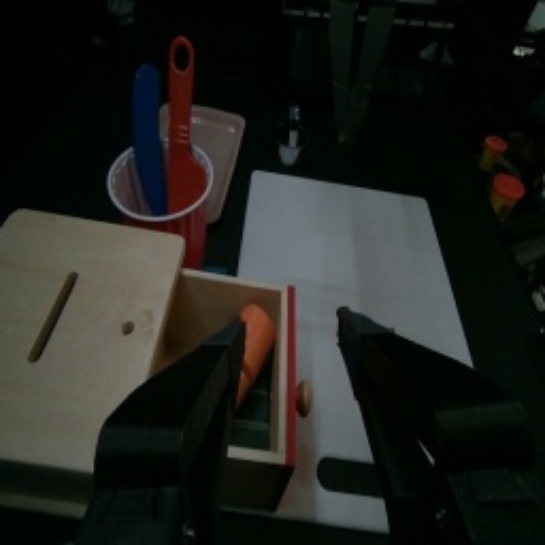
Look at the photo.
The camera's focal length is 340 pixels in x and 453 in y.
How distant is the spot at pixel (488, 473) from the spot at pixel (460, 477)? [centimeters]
roughly 0.6 centimeters

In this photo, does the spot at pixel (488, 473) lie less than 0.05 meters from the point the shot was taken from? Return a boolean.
false

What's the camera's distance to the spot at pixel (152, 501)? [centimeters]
The camera is 7.0 centimeters from the spot at pixel (152, 501).

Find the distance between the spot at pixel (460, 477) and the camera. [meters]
Its depth is about 0.069 meters.

